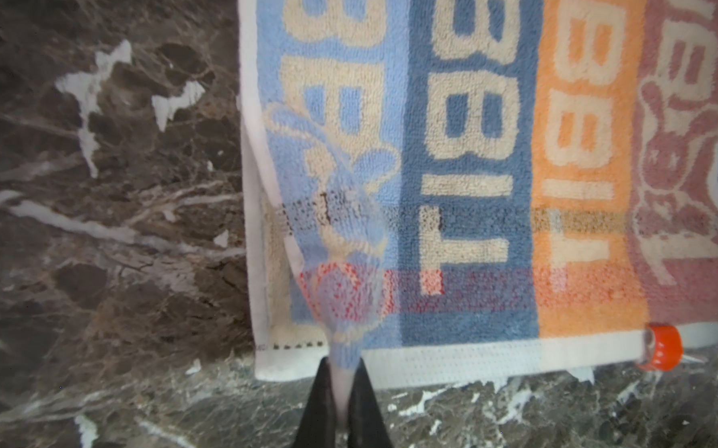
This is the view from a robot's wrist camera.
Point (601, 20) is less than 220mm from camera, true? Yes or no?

yes

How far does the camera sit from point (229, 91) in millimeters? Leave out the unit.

99

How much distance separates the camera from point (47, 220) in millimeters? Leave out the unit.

88

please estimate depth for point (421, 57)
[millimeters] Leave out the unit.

108

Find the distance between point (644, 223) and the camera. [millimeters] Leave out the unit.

149

